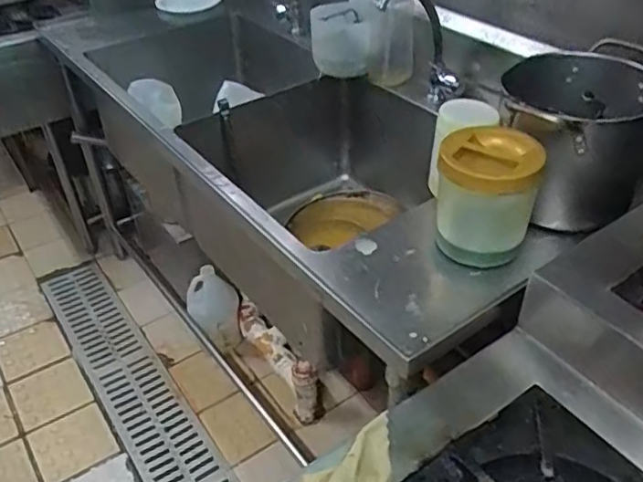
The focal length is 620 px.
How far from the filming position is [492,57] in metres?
1.19

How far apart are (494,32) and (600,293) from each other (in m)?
0.60

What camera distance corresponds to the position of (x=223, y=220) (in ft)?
5.04

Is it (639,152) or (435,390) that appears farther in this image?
(639,152)

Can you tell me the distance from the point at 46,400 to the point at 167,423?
1.161 feet

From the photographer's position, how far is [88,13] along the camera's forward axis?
1950mm

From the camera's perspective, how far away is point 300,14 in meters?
1.54

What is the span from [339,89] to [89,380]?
1106 millimetres

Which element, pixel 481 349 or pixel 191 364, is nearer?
pixel 481 349

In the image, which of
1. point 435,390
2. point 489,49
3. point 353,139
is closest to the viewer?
point 435,390

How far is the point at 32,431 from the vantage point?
1.66 metres

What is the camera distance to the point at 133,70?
8.102 ft

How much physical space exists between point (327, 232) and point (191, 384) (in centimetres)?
70.6

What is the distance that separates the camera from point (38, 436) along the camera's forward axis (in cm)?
164.7

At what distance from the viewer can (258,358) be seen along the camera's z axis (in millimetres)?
1821

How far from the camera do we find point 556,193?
904mm

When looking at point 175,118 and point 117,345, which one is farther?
point 117,345

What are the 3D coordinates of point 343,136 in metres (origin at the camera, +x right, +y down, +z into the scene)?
(0.057, -0.265, 1.558)

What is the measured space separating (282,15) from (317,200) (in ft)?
1.67

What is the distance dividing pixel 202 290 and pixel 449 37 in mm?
976

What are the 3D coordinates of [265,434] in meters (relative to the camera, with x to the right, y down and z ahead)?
(-0.151, 0.521, 1.652)

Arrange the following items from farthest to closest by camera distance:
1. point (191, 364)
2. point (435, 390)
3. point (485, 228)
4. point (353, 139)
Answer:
point (191, 364) > point (353, 139) > point (485, 228) > point (435, 390)

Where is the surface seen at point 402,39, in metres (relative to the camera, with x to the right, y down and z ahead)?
(0.164, -0.409, 1.250)
